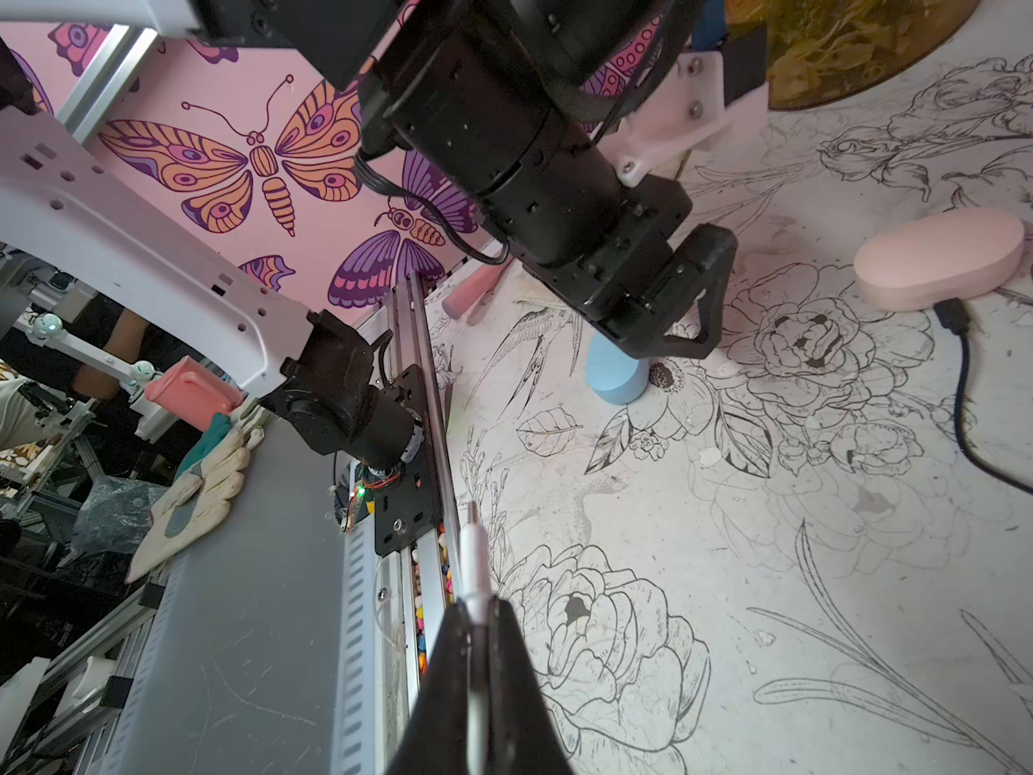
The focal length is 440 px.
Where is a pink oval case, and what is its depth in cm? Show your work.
Pixel: (954, 254)
Edges: (931, 216), (950, 297)
Size in the image = sqrt((950 - 931)^2 + (297 - 216)^2) = 83 px
Real size: about 4.2 cm
Depth = focal length * real size / size in the image = 440 * 4.2 / 83 = 22.3 cm
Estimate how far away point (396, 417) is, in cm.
40.3
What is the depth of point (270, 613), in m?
0.440
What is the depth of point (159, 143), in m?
0.519
